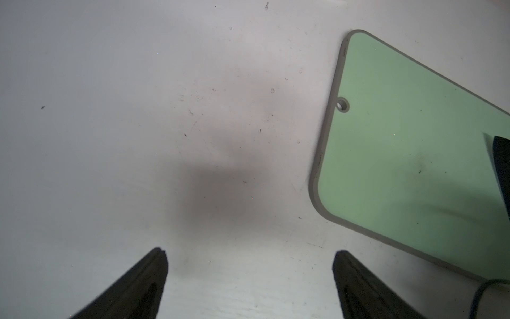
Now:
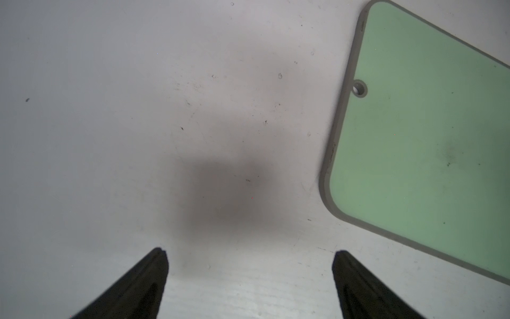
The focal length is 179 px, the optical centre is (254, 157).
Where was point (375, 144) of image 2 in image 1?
[356, 151]
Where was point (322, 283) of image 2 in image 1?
[312, 277]
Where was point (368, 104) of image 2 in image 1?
[351, 118]
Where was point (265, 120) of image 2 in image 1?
[260, 129]
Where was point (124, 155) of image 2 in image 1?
[132, 157]
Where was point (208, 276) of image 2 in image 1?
[208, 270]
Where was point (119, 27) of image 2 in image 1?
[130, 44]
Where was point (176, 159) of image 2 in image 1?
[180, 162]
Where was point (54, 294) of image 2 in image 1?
[60, 288]
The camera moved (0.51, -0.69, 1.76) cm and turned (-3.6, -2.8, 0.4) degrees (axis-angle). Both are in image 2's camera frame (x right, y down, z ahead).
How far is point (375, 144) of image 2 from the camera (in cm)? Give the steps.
In image 1: (356, 151)
Lens distortion: small
Corrected for the turn = (356, 151) rotated by (3.6, 2.8, -0.4) degrees = (368, 139)
Disparity in x = 368 − 375 = -7 px, too small to triangulate
Depth ≈ 17.0 cm
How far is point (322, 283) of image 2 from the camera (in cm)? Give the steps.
In image 1: (312, 277)
Lens distortion: small, but non-square pixels can throw off triangulation
Depth ≈ 15.0 cm
